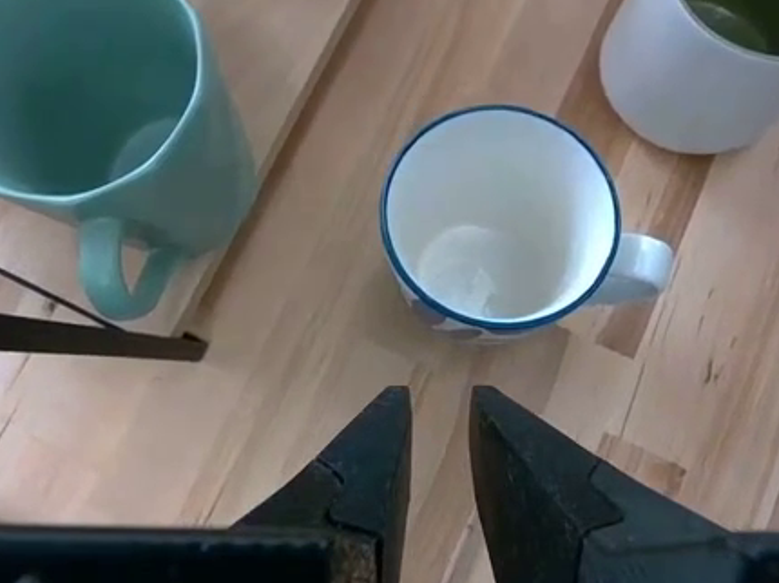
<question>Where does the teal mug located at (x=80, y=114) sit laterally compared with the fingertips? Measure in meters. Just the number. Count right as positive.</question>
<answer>-0.139</answer>
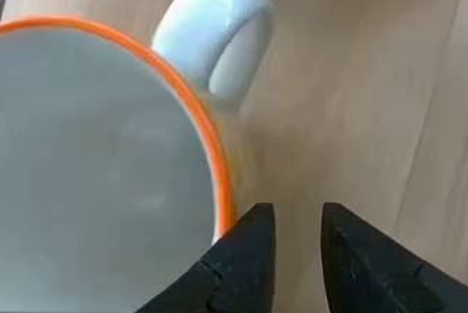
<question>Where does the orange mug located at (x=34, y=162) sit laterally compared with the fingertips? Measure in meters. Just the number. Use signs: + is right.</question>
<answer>-0.067</answer>
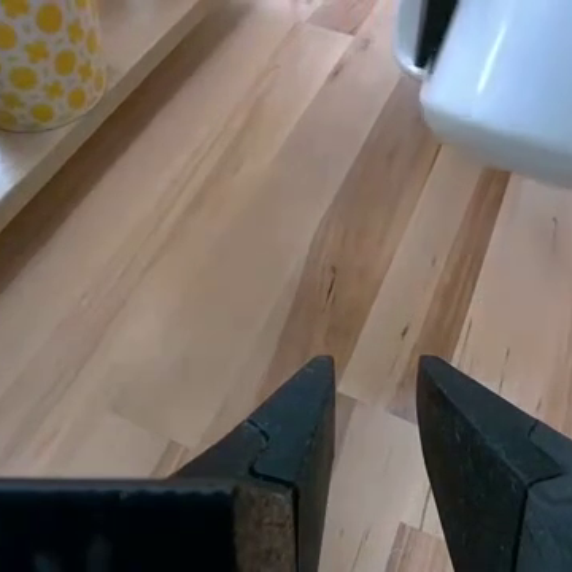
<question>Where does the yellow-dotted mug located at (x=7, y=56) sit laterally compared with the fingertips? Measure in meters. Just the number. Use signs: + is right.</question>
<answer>-0.140</answer>
